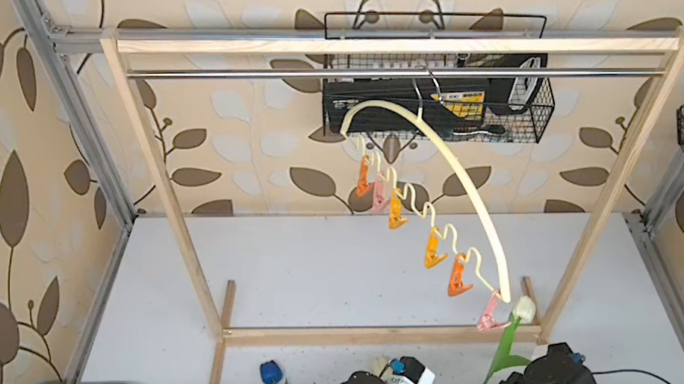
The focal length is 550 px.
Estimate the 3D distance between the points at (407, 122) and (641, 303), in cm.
70.0
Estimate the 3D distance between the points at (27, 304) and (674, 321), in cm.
118.2
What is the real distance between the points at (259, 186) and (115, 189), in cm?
31.0
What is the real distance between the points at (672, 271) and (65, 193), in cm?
125.3
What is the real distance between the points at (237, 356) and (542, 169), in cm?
73.6
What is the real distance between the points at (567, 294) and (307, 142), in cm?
57.3
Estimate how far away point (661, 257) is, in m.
1.214
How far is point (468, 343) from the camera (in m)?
1.021
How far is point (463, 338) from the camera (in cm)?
99.9
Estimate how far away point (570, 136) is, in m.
1.098
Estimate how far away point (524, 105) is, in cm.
92.6
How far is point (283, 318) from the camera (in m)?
1.064
